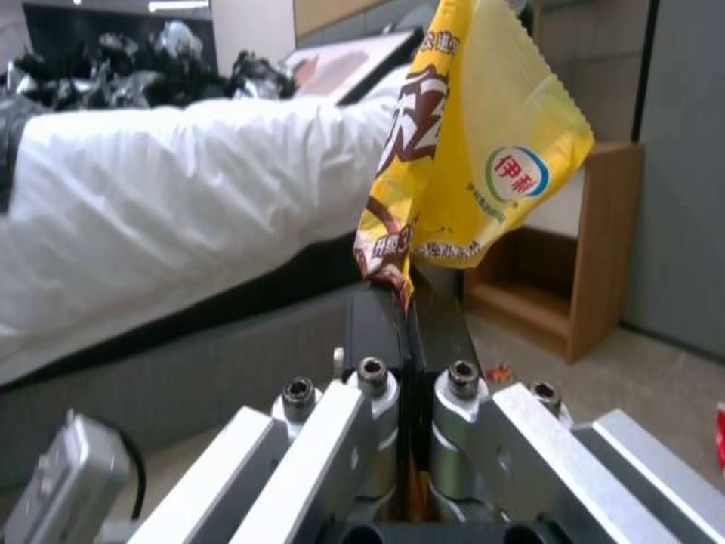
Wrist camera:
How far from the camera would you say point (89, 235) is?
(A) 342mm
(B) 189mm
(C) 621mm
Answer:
C
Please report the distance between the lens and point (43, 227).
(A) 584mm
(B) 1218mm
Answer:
A
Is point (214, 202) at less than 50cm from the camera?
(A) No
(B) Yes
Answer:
A
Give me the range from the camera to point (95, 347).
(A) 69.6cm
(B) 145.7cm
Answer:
A
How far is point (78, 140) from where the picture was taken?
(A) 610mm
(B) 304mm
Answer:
A
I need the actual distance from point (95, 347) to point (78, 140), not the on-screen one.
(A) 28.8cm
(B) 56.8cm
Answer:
A
